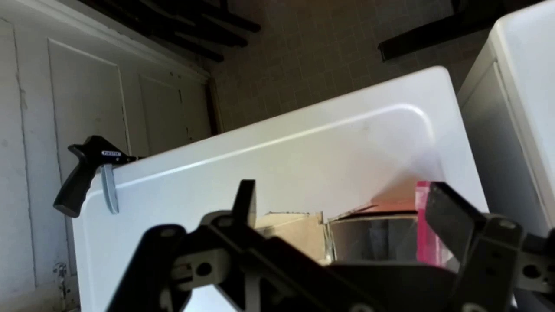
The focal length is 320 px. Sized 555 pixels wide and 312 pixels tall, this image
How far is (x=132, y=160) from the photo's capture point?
2.091 feet

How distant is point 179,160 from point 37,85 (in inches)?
24.15

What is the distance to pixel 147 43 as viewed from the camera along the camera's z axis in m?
1.252

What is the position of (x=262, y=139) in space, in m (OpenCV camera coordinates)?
(-0.028, -0.028, 0.504)

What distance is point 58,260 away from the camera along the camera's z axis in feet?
2.660

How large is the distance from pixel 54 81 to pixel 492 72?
1062 millimetres

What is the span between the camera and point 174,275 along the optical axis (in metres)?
0.092

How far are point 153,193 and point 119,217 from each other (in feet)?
0.309

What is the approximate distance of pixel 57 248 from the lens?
0.818 meters

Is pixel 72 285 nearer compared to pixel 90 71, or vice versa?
pixel 72 285

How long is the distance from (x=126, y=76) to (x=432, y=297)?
1.293 m

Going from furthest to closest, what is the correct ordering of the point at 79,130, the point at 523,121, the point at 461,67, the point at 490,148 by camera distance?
the point at 461,67
the point at 79,130
the point at 490,148
the point at 523,121

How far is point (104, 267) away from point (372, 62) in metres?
1.150

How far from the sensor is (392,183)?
1.401 ft

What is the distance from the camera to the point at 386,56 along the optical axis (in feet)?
4.057

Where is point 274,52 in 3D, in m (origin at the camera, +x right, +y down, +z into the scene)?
(-0.026, -0.491, 1.484)

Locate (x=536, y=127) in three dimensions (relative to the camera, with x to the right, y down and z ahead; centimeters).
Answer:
(29.8, -3.5, 37.0)

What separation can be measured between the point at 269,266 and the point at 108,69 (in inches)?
48.42

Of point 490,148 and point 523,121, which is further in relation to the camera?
point 490,148

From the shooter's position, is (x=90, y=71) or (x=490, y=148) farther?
(x=90, y=71)

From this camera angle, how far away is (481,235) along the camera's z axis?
103 mm

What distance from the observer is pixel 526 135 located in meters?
0.385

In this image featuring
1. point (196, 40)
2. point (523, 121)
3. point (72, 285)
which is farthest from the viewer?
point (196, 40)
